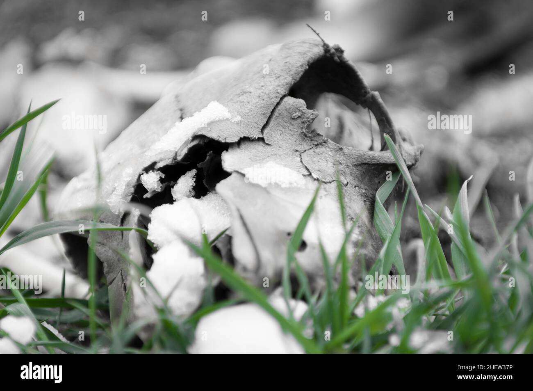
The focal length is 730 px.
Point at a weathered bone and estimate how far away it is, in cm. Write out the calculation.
Location: (236, 159)
Edge pixels: (60, 215), (388, 119)
Span in the image = sqrt((388 - 60)**2 + (215 - 119)**2) = 342 px
Actual span ~ 10.5 cm
Distance = focal length * actual span / span in the image = 730 * 10.5 / 342 = 22.4 cm
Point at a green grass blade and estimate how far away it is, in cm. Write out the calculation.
Location: (251, 294)
Edge pixels: (187, 243), (320, 352)
Span in the image = sqrt((320 - 187)**2 + (352 - 243)**2) = 172 px
Actual span ~ 3.9 cm
Distance = focal length * actual span / span in the image = 730 * 3.9 / 172 = 16.6 cm
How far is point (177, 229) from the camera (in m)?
0.203
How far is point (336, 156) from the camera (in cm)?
22.4
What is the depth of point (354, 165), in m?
0.224
